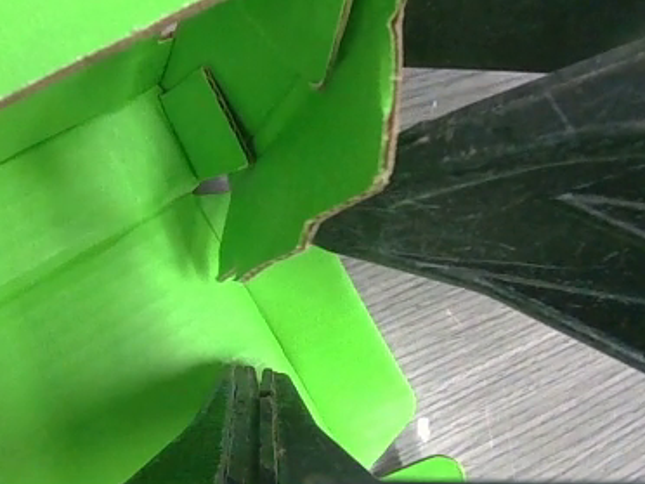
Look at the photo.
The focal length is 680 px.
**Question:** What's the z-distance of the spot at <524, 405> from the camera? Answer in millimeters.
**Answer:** Roughly 187 millimeters

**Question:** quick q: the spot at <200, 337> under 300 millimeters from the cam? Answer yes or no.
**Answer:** Yes

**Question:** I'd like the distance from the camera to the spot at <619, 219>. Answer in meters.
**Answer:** Roughly 0.084 meters

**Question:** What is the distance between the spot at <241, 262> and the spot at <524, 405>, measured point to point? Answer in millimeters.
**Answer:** Roughly 102 millimeters

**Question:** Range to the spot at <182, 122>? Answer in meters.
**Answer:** Roughly 0.141 meters

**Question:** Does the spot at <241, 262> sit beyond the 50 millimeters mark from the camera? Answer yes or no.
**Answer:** Yes

